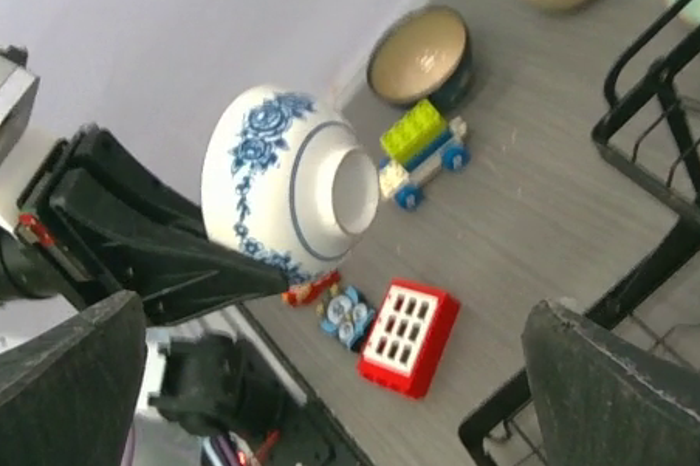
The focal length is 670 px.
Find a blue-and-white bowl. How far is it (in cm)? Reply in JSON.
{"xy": [288, 178], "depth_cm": 33.1}
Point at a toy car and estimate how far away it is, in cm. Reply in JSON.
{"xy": [425, 149], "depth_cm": 69.0}
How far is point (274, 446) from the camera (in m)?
0.68
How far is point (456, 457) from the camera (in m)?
0.58
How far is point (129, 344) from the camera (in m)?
0.14
